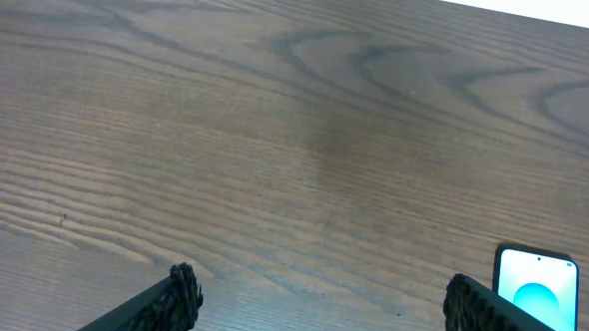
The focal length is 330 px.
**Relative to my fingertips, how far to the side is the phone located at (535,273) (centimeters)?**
From here, 20.0 cm right.

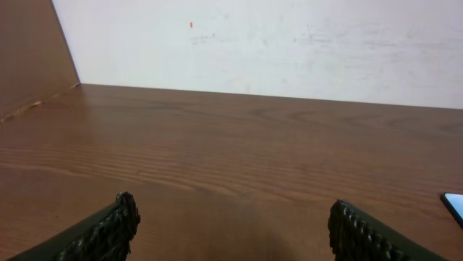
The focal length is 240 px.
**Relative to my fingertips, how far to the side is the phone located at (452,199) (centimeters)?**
From here, 29.1 cm right.

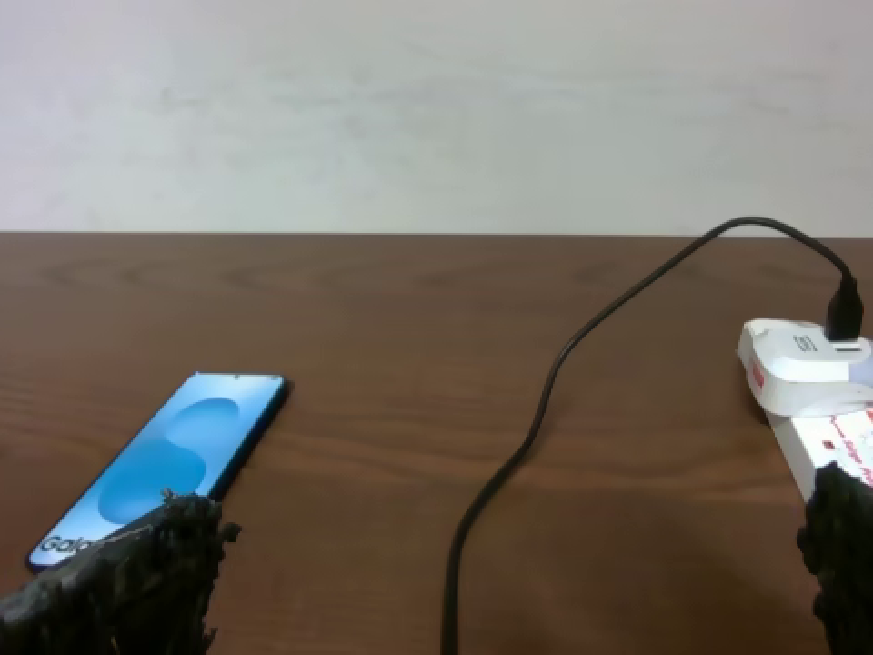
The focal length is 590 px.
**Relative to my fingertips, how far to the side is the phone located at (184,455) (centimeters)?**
From here, 18.0 cm left.

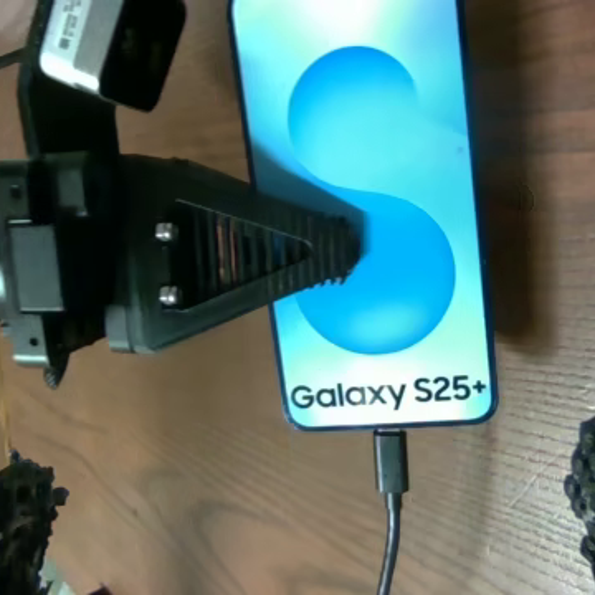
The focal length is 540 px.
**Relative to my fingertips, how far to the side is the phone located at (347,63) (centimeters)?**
From here, 1.8 cm right.

